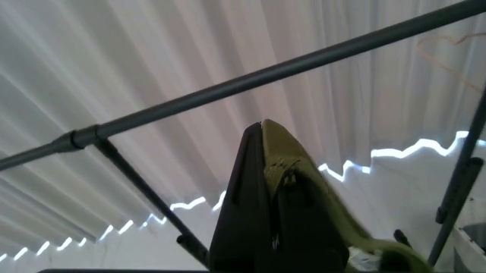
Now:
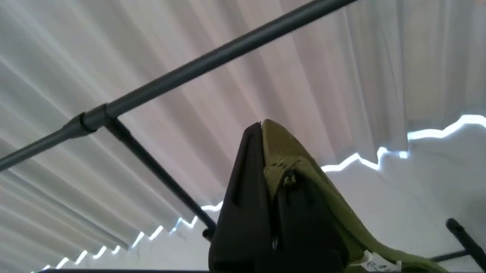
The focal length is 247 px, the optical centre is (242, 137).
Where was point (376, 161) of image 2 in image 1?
[341, 173]
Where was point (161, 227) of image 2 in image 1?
[131, 221]
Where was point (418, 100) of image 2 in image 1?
[383, 122]
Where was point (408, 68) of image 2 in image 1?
[376, 93]
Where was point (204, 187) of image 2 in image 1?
[179, 186]
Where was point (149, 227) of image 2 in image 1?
[118, 222]
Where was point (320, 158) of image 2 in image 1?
hidden
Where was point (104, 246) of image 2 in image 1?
[69, 238]
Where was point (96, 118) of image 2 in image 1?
[86, 137]
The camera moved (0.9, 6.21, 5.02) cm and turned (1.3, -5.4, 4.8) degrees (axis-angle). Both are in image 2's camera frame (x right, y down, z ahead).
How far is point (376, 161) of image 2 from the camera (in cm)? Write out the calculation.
Match in image 1: (341, 173)
Lens distortion: small
Corrected for the turn = (341, 173) rotated by (-1.3, 5.4, -4.8) degrees = (373, 171)
Disparity in y = 171 - 161 = 10 px
Pixels from centre = 171 - 137 = 34 px
Depth = (focal length × move down - pixels from centre × move ahead) / disparity = (247 × 6.21 - 34 × 5.02) / 10 = (1533.87 - 170.68) / 10 = 1363.19 / 10 = 136.3 cm
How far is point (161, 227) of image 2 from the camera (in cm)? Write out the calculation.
Match in image 1: (131, 221)
Lens distortion: small
Corrected for the turn = (131, 221) rotated by (-1.3, 5.4, -4.8) degrees = (164, 232)
Disparity in y = 232 - 227 = 5 px, too small to triangulate
Depth by eye ≈ 174.3 cm
